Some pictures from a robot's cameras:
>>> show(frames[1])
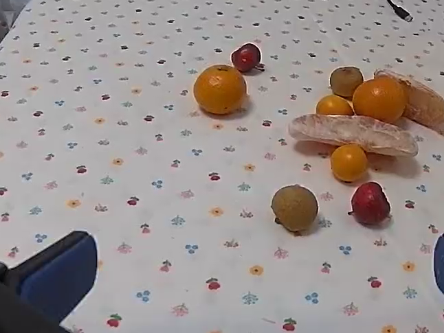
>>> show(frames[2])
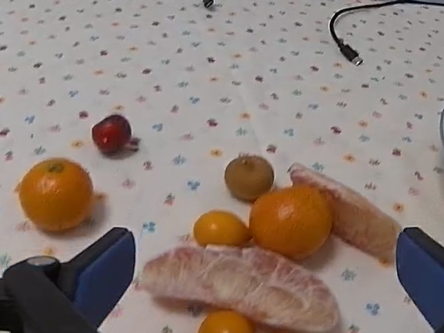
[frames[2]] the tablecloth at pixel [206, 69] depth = 16.3 in
